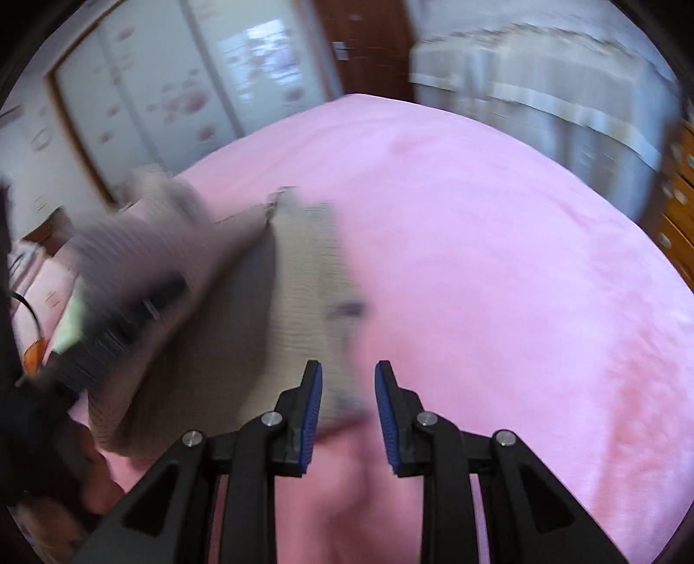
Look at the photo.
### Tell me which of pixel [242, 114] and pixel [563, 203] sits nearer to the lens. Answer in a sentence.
Pixel [242, 114] and pixel [563, 203] differ in depth, and the closer of them is pixel [563, 203].

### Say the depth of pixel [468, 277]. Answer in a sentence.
The camera depth at pixel [468, 277] is 20.4 centimeters.

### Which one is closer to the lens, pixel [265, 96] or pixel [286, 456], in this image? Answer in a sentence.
Depth-wise, of pixel [265, 96] and pixel [286, 456], the nearer is pixel [286, 456].

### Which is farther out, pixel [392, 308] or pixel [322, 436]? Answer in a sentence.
Between pixel [392, 308] and pixel [322, 436], the greater distance from the camera belongs to pixel [392, 308].

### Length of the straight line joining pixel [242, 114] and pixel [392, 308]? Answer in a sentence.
distance from pixel [242, 114] to pixel [392, 308] is roughly 204.6 centimeters

